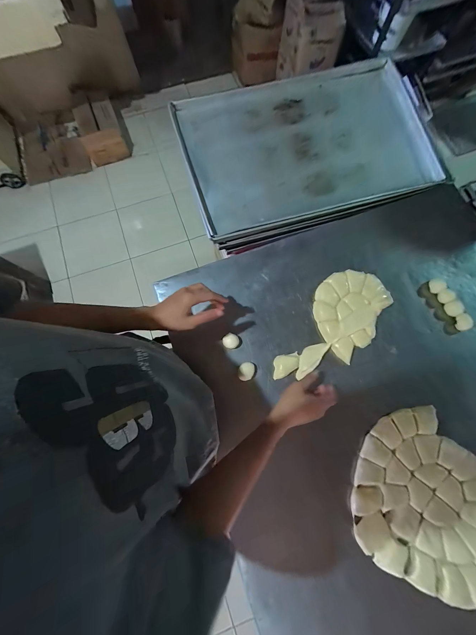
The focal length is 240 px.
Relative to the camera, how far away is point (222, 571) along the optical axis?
0.283 m

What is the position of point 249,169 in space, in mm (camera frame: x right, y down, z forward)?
(33, -435, 699)

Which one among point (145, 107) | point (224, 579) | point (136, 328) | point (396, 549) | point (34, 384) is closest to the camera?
point (34, 384)

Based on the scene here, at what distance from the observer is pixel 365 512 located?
1.587 ft

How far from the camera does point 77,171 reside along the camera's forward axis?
197.2 centimetres

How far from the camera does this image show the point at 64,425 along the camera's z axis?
0.184 metres

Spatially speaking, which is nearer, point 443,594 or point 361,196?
point 443,594

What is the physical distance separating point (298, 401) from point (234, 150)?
0.705 m

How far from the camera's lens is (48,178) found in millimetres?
2067

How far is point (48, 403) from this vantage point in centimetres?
18.3

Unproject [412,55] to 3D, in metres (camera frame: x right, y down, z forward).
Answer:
(1.144, -1.721, 1.560)

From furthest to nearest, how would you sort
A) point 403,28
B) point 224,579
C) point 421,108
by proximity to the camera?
point 421,108, point 403,28, point 224,579

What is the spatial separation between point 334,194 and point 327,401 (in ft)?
1.883

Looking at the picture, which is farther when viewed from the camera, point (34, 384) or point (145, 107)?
point (145, 107)

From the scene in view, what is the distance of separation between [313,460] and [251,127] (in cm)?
99.8

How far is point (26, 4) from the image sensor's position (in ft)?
3.795

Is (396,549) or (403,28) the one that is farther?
(403,28)

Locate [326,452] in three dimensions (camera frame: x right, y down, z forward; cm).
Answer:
(25.5, 38.9, 68.3)

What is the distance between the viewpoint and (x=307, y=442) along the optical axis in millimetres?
724

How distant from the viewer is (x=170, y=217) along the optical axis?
1.884m

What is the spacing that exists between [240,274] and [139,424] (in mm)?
432

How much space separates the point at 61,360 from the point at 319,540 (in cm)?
63.6

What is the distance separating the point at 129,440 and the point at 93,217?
7.215 feet
